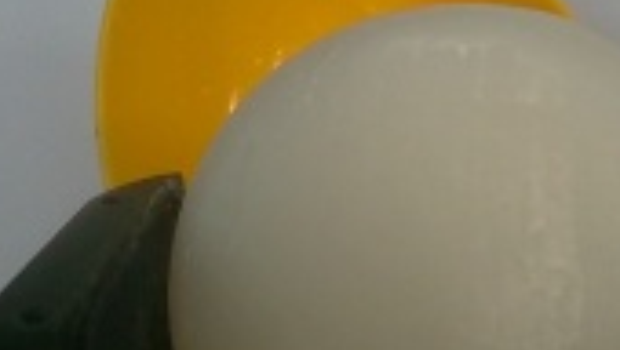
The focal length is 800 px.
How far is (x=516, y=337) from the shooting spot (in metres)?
0.07

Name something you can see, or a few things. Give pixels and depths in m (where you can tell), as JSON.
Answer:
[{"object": "ball", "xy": [457, 297], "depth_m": 0.075}, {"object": "orange bowl", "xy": [238, 5]}]

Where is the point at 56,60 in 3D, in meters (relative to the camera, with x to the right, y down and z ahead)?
(-0.057, -0.026, 0.188)

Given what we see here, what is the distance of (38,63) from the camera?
0.618ft

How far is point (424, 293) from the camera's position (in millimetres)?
76

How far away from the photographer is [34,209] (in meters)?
0.18

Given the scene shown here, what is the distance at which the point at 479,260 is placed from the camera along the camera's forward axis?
0.246 feet

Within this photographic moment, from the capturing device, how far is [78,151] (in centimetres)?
18.3

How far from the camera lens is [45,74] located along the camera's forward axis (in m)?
0.19

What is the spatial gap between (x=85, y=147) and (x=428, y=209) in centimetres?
12.3

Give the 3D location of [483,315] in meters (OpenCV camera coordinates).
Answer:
(0.017, 0.013, 0.074)

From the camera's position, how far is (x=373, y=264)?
0.08 m
